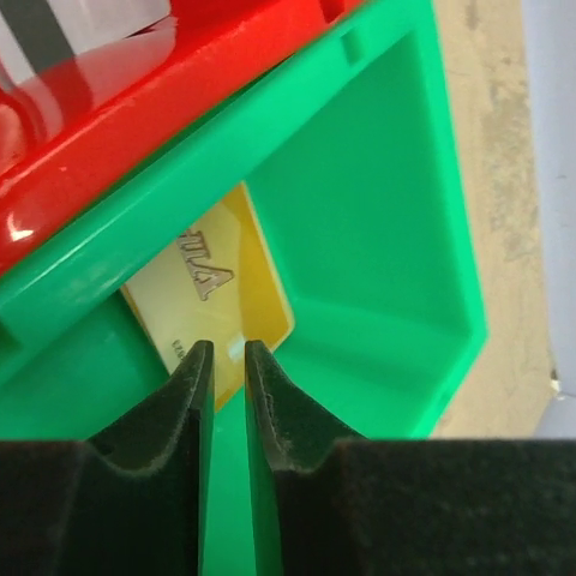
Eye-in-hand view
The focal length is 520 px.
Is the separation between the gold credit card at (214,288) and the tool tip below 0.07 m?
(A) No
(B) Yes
B

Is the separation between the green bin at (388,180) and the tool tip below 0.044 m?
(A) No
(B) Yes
A

